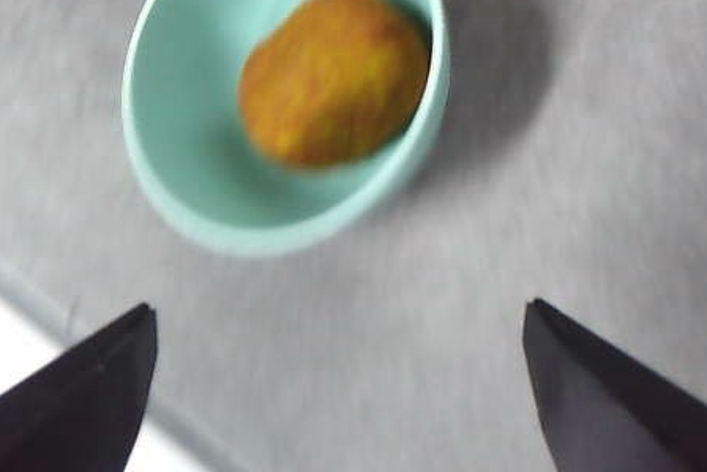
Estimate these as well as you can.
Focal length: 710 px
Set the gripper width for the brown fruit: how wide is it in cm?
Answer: 6.8 cm
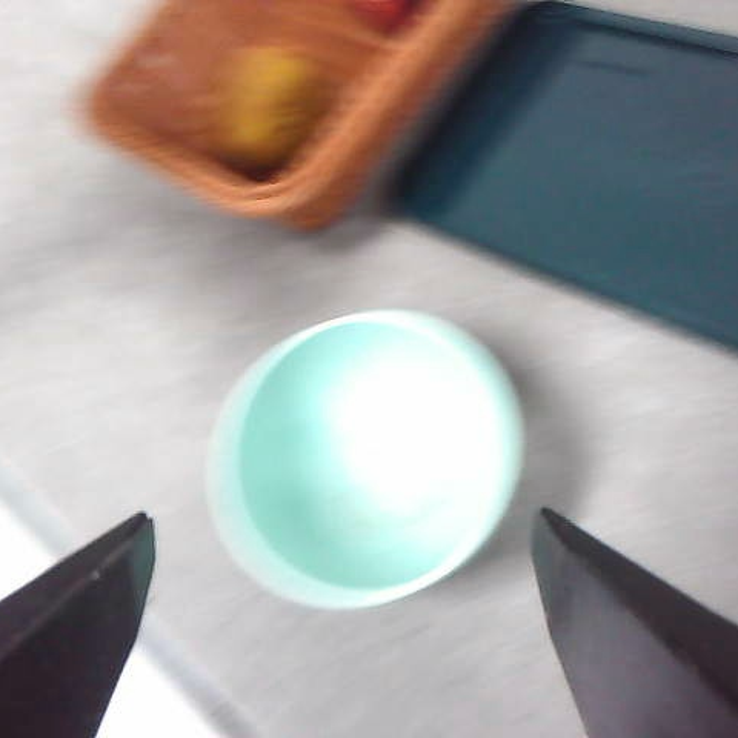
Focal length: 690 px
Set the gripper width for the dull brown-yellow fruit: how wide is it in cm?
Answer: 5.7 cm
